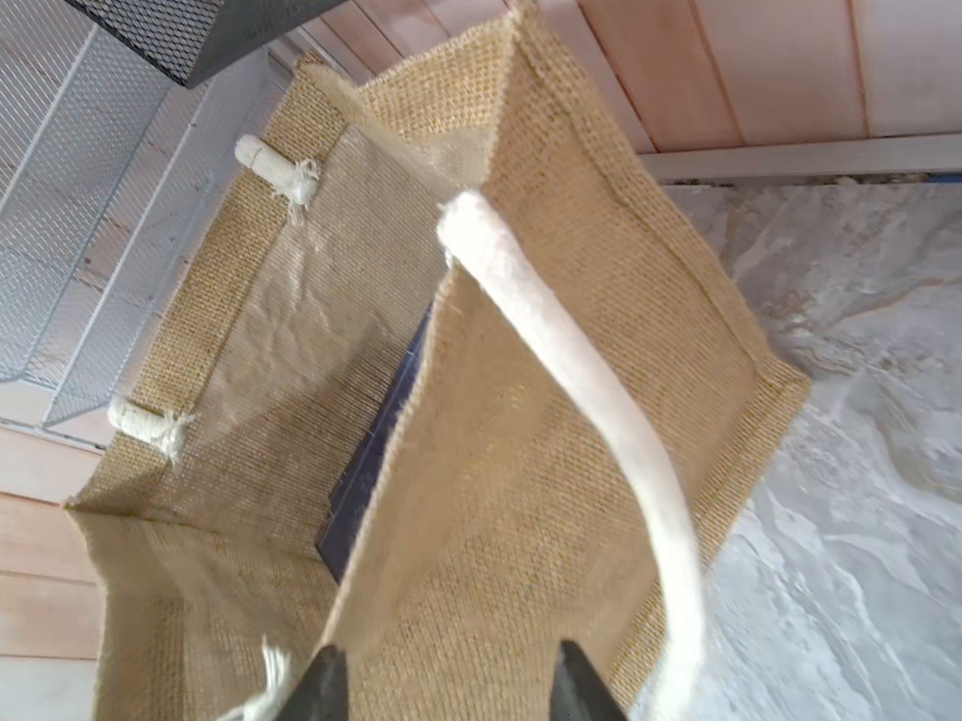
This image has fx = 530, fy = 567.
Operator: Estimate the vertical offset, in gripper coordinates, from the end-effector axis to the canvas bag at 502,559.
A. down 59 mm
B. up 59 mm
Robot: A
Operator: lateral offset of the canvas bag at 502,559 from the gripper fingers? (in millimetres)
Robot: right 16 mm
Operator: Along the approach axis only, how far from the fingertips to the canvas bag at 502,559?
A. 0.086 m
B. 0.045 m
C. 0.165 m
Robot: A
